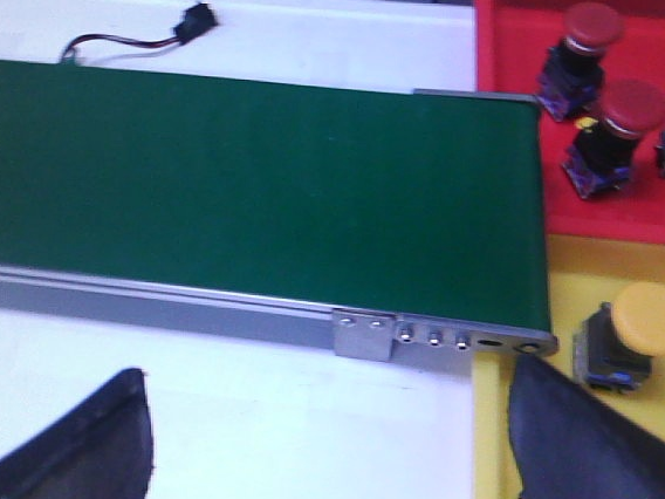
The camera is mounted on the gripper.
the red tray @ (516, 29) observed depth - 0.49 meters
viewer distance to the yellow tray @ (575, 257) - 0.37 meters
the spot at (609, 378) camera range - 0.32 meters
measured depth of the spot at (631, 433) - 0.08 meters
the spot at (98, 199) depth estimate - 0.33 meters
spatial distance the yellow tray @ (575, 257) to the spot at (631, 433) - 0.31 meters
